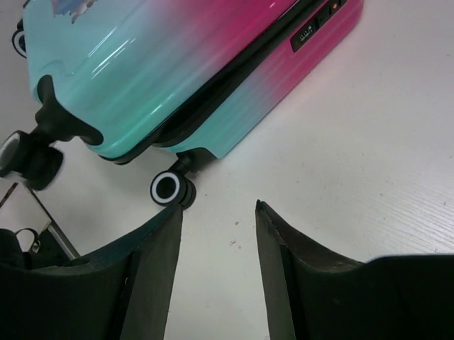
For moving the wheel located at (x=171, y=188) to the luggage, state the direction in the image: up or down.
up
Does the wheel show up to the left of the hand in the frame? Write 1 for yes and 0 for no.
1
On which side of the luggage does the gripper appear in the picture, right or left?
right
